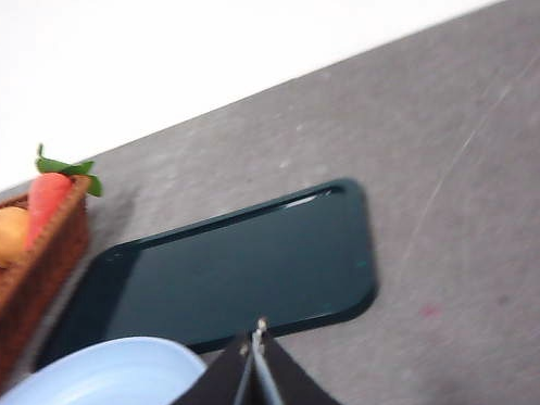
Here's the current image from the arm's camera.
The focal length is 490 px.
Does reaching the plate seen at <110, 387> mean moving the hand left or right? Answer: left
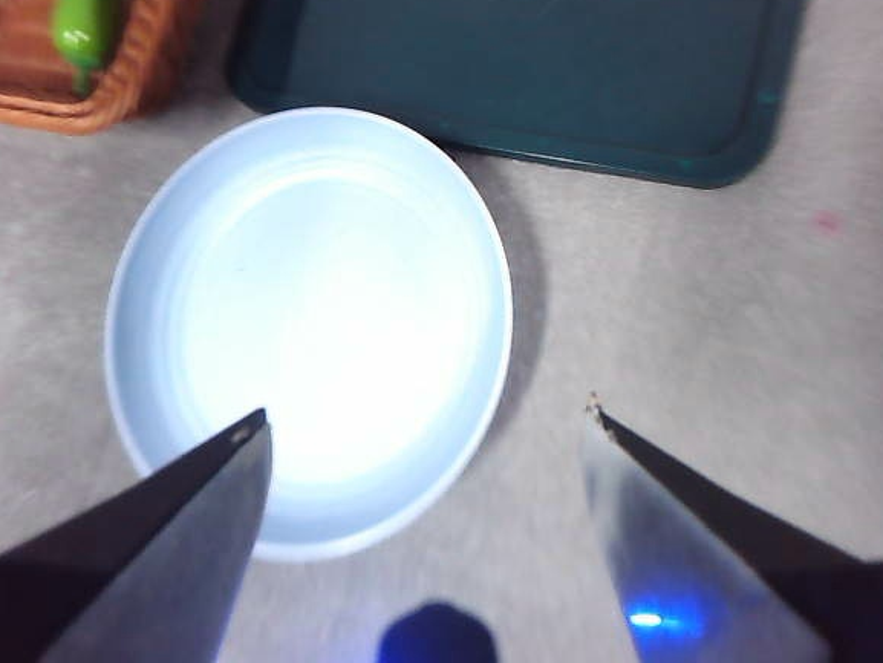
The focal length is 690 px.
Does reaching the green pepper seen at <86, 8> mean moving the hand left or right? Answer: left
